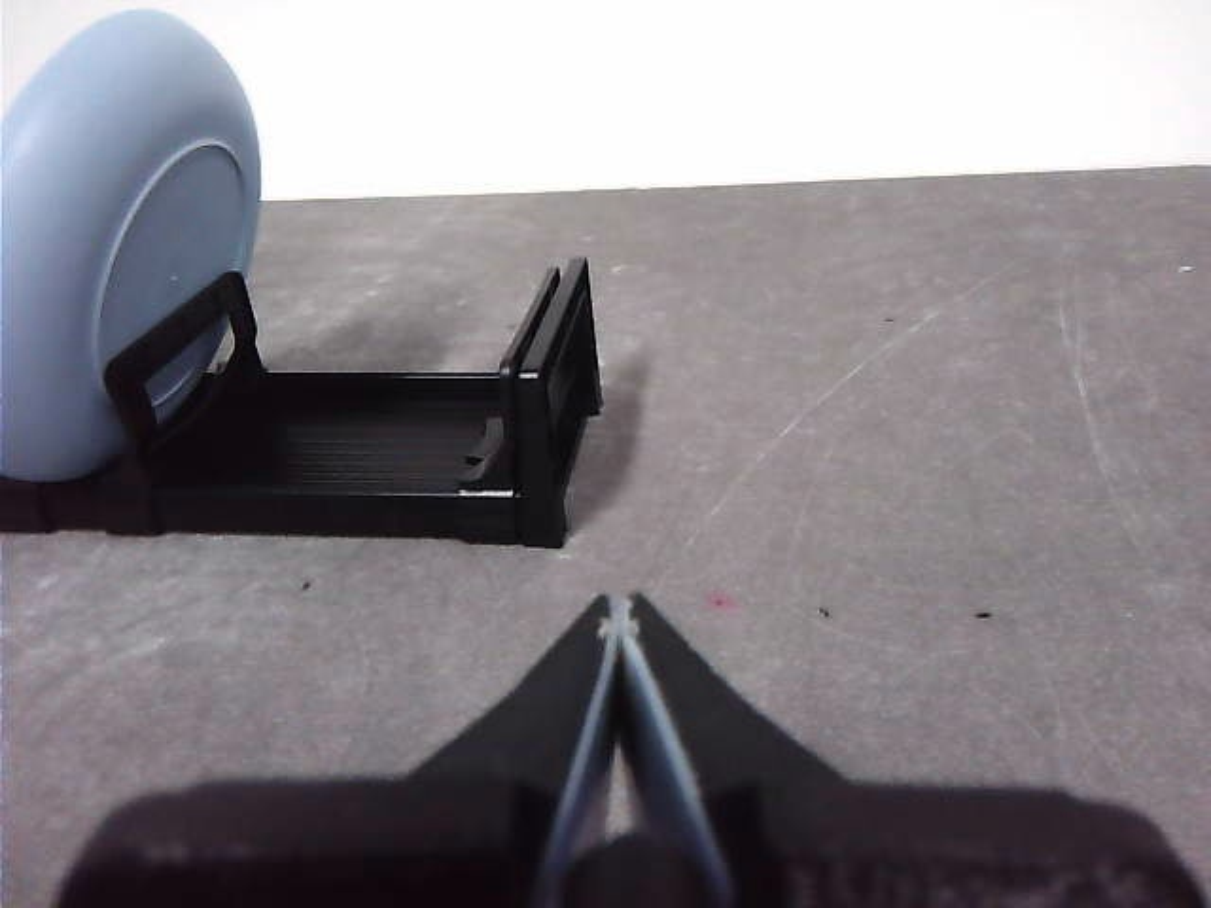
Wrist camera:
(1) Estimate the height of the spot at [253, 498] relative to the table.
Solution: 1.7 centimetres
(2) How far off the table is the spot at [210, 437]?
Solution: 1.5 centimetres
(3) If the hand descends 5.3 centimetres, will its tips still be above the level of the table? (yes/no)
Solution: Yes
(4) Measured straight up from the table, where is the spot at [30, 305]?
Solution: 11.5 centimetres
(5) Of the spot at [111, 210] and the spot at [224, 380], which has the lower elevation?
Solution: The spot at [224, 380]
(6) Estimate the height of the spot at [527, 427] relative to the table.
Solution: 5.5 centimetres
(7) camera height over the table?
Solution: 21.7 centimetres
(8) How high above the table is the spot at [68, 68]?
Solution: 18.2 centimetres
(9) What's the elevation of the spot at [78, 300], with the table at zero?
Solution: 11.1 centimetres
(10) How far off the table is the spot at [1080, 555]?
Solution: 0.0 centimetres
